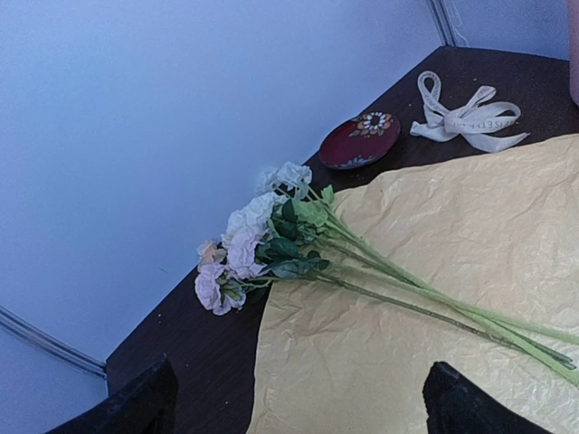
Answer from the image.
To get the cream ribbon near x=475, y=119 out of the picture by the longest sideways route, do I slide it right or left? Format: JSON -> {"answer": "left"}
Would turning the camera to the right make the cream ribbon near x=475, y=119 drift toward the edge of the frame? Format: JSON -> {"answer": "no"}
